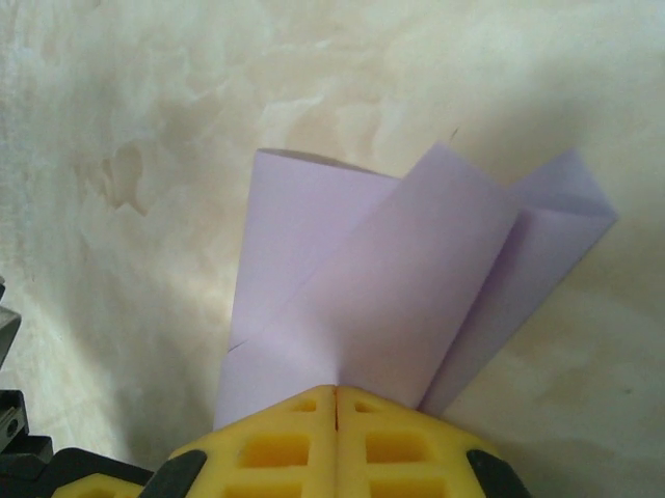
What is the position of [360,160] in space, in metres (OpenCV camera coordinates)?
(0.006, -0.020, 0.088)

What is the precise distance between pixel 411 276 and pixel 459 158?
0.079ft

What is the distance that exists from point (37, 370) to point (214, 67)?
0.264 meters

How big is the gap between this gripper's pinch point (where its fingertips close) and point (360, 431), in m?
0.024

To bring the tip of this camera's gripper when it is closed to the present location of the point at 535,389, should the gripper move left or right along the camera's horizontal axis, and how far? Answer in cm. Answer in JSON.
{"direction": "right", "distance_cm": 3.3}

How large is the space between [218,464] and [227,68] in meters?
0.102

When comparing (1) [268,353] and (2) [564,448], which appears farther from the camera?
(1) [268,353]

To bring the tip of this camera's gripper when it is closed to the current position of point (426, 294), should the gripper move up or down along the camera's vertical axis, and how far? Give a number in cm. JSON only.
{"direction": "up", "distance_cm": 2.7}

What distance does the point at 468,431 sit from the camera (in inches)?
2.99

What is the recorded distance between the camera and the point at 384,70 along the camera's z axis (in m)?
0.083

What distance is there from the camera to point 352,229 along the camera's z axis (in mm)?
90

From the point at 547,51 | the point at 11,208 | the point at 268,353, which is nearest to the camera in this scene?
the point at 547,51

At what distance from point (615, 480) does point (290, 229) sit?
7.9 centimetres

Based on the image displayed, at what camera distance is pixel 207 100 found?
124 millimetres

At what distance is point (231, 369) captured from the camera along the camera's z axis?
0.124 metres

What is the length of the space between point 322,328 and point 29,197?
25.9 centimetres

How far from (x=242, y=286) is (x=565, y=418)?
0.084 m

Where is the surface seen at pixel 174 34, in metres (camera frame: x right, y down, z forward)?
(-0.053, -0.073, 0.134)

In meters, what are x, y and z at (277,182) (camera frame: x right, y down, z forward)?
(-0.014, -0.018, 0.105)

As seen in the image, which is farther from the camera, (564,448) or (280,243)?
(280,243)

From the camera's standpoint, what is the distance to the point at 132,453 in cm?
18.0

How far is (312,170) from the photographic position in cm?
9.6

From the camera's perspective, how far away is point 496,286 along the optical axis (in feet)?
0.233

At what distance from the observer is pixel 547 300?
0.066m

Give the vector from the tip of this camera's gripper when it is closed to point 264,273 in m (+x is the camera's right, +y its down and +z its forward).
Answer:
(-0.019, -0.030, 0.018)

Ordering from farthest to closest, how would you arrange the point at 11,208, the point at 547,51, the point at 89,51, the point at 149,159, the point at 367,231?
the point at 11,208 → the point at 89,51 → the point at 149,159 → the point at 367,231 → the point at 547,51
